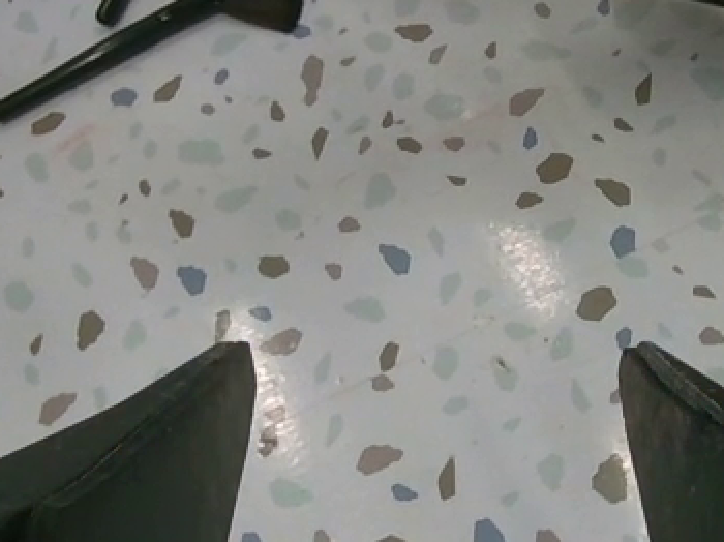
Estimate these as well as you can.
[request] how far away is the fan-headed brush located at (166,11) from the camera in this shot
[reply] 18.2 in
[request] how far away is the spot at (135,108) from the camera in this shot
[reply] 18.1 in
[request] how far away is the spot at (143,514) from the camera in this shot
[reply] 3.9 in
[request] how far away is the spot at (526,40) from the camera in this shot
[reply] 16.4 in
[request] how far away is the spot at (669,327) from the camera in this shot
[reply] 13.8 in
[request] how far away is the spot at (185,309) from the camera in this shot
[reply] 16.1 in
